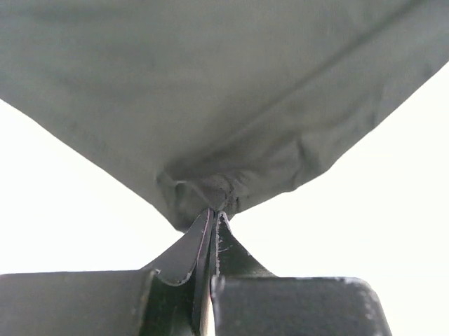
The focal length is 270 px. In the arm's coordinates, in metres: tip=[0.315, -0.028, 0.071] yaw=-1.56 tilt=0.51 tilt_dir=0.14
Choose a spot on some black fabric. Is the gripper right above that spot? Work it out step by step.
Black fabric: pixel (215, 104)
Going straight down, the gripper lands at: (221, 180)
Error right in the image ~ -0.004 m
Error up in the image ~ 0.053 m
Image right, in the arm's axes = (cos(yaw), sin(yaw)) = (cos(-1.56), sin(-1.56)) = (0.011, -1.000)
Image up, in the arm's axes = (-sin(yaw), cos(yaw)) = (1.000, 0.011)
Move = error right * image right + error up * image up = -0.004 * (0.011, -1.000) + 0.053 * (1.000, 0.011) = (0.053, 0.005) m
Target = tip + move = (0.315, -0.028) + (0.053, 0.005) = (0.368, -0.023) m
Distance to move = sqrt(0.053**2 + 0.005**2) = 0.053 m
Lined up (within 0.02 m)? 0.053 >= 0.02, so no
